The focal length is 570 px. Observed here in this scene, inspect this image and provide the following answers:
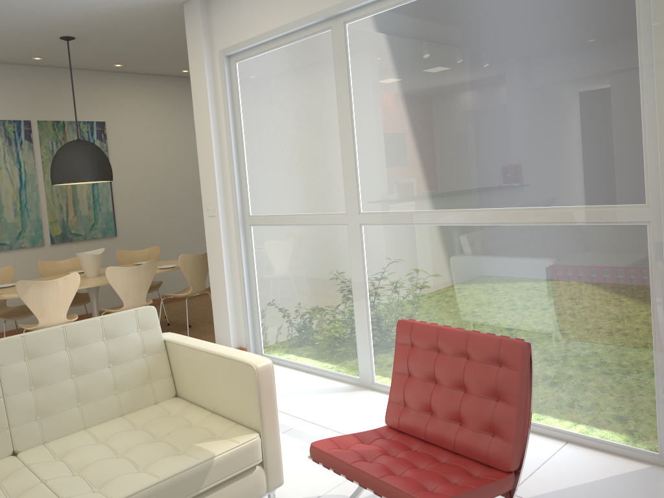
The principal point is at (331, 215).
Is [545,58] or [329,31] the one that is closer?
[545,58]

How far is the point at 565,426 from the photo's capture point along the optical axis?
3123 mm

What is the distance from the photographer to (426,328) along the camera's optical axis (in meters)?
2.64

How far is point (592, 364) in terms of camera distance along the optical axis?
2.98 m

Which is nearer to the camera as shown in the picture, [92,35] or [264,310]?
[264,310]

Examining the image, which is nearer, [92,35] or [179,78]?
[92,35]

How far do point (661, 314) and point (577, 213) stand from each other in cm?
61

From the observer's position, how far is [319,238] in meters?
4.37

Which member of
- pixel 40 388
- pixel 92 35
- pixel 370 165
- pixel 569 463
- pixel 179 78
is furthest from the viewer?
pixel 179 78

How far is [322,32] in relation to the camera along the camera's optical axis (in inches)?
162

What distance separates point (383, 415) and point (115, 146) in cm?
551

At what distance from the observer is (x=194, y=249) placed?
8.39 m

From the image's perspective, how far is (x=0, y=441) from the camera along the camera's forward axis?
245 centimetres

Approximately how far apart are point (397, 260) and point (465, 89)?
1.20m

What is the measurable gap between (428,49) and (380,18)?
452mm

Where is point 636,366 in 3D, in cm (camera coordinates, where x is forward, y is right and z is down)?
(283, 150, 74)

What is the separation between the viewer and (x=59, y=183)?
18.7 ft

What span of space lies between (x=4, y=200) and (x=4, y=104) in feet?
3.64

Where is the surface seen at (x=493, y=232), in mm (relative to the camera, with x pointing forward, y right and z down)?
(3312, 934, 100)

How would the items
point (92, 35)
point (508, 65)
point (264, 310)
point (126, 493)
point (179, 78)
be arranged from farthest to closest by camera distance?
point (179, 78)
point (92, 35)
point (264, 310)
point (508, 65)
point (126, 493)

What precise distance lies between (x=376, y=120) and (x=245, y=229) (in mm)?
1739

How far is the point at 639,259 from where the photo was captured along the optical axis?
9.09 feet

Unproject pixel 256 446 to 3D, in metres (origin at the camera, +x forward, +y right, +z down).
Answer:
(2.47, -0.33, 1.00)
